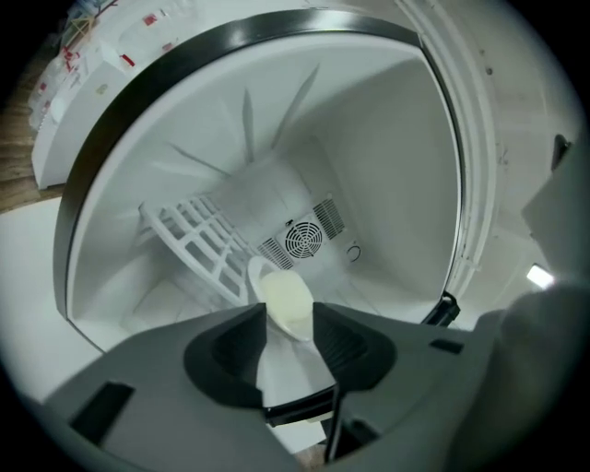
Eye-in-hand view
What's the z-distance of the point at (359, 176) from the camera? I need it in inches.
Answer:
8.3 inches from the camera.
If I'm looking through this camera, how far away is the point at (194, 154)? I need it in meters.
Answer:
I'd say 0.063 meters.
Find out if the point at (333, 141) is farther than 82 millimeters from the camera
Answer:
Yes.
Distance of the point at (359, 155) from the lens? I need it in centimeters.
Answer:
Depth: 18.0 centimeters.
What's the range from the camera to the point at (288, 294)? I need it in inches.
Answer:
I'd estimate 5.9 inches.
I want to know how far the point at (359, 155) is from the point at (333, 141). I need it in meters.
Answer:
~0.053 meters
